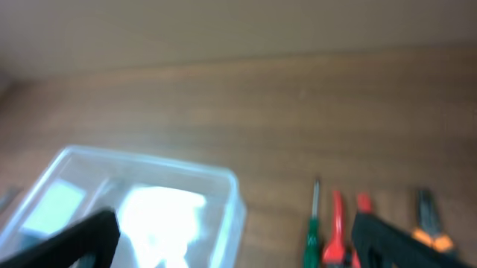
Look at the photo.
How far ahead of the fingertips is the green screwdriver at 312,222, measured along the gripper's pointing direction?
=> 6.6 in more.
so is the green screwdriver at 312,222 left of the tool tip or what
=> no
